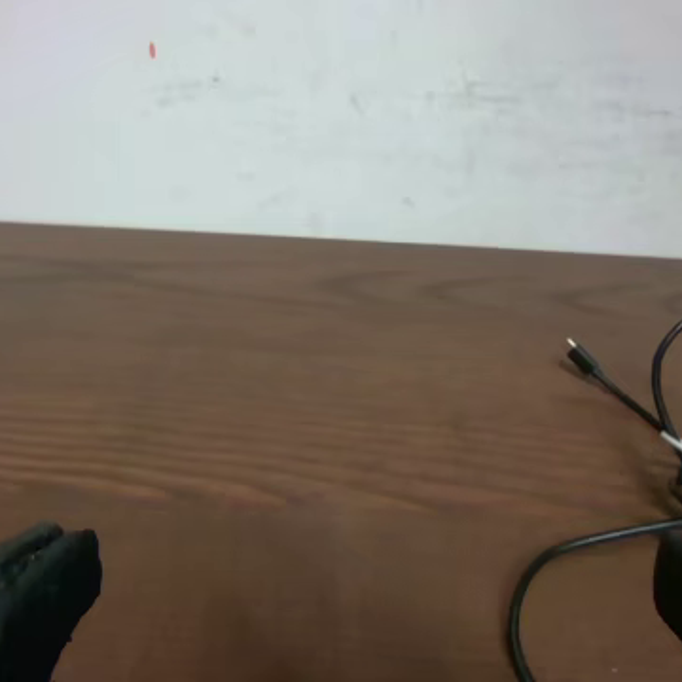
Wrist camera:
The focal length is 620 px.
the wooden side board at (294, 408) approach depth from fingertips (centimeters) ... 25.7
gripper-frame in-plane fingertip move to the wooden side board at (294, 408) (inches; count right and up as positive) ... -2.1, -5.3
